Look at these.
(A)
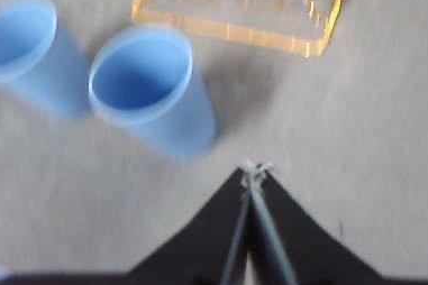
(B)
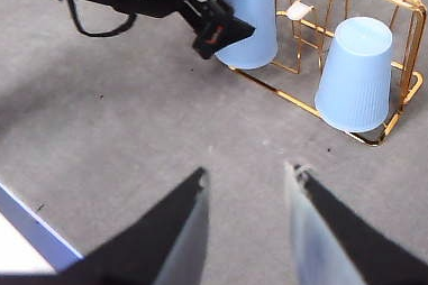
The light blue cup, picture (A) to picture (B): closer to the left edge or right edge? Right edge.
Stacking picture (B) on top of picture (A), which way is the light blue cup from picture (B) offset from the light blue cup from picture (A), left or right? Right.
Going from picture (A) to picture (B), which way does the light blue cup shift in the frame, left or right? Right.
